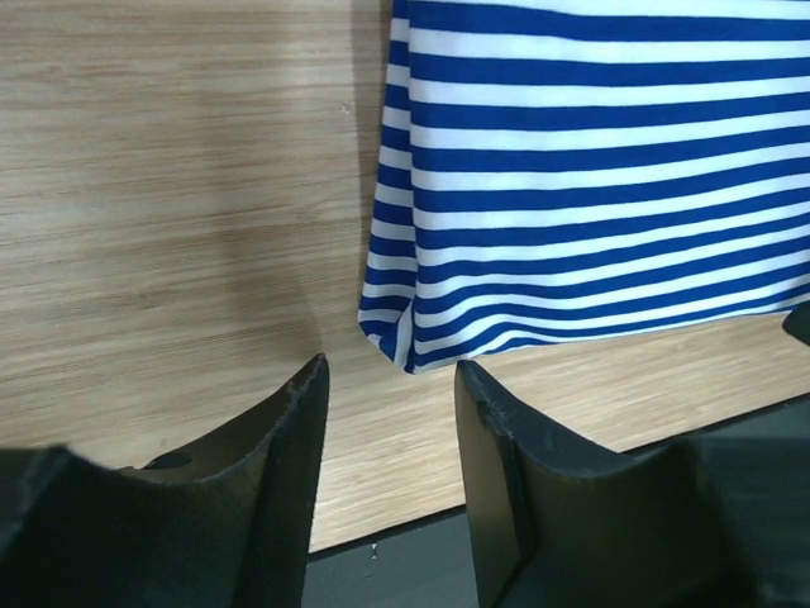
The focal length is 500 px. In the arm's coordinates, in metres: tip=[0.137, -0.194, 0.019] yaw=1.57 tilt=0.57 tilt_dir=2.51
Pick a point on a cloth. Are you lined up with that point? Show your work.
Cloth: pixel (595, 161)
Where the gripper would land: (390, 361)
Offset right in the image: about 0.058 m
Offset up in the image: about 0.058 m
Image right, in the arm's axes = (cos(yaw), sin(yaw)) = (cos(1.57), sin(1.57)) = (0.001, 1.000)
Image up, in the arm's axes = (-sin(yaw), cos(yaw)) = (-1.000, 0.001)
Move = offset right * image right + offset up * image up = 0.058 * (0.001, 1.000) + 0.058 * (-1.000, 0.001) = (-0.058, 0.058) m
New position = tip + move = (0.137, -0.194) + (-0.058, 0.058) = (0.079, -0.136) m
Length of the move = sqrt((-0.058)^2 + 0.058^2) = 0.082 m
Lined up (within 0.02 m)? 0.082 >= 0.02, so no
